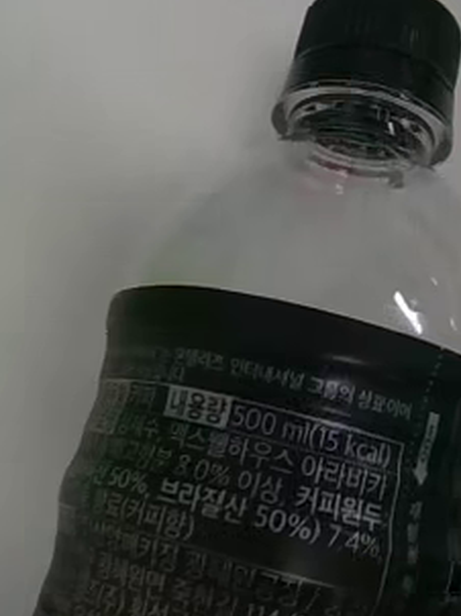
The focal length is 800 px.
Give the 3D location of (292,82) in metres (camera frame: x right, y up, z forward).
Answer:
(0.011, 0.039, 0.140)

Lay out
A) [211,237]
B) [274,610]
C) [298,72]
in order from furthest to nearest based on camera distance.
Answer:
[298,72], [211,237], [274,610]

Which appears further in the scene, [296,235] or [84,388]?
[84,388]

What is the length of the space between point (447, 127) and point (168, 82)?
7.4cm

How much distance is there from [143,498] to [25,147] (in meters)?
0.110

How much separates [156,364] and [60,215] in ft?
0.264

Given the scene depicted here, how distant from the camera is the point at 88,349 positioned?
0.169m

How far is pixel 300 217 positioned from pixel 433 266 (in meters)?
0.021

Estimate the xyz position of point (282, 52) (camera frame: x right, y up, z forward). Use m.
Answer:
(0.012, 0.059, 0.185)

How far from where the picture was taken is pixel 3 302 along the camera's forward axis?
0.176 metres

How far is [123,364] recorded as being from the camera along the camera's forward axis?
117 millimetres

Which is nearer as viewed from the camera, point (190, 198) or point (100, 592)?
point (100, 592)

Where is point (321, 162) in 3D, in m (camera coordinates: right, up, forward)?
(0.015, 0.023, 0.129)

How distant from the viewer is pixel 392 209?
0.122 meters

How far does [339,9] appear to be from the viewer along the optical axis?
13.8cm

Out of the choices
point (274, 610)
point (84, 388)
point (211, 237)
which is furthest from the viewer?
point (84, 388)

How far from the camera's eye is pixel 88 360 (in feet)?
0.554

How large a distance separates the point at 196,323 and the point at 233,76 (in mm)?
95

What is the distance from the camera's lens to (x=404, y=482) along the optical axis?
102 mm

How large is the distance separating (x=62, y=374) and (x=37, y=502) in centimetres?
2.7

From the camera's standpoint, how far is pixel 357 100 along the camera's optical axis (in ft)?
0.433

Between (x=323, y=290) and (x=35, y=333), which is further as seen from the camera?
(x=35, y=333)

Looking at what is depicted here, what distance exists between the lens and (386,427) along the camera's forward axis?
102 millimetres
